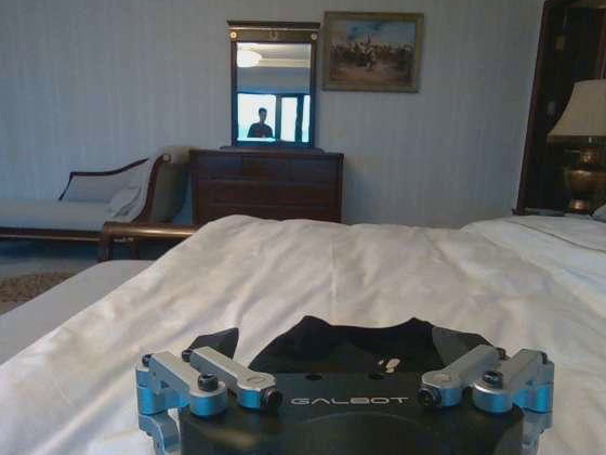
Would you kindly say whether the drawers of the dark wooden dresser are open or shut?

They are shut

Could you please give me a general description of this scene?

This is a bedroom seen from over a wide bed with pale bedding, with part of a robot gripper in the foreground. Along the far wall are a chaise longue, a dark wooden dresser with a mirror above it, and a framed painting. A lamp with a pale shade stands on the right.

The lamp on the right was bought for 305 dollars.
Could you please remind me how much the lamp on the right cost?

305 dollars

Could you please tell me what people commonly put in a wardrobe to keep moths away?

Cedar blocks or mothballs

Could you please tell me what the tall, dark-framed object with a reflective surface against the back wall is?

A mirror

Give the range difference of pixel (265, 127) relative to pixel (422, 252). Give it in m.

That's about 2.28 meters.

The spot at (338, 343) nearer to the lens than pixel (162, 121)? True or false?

True.

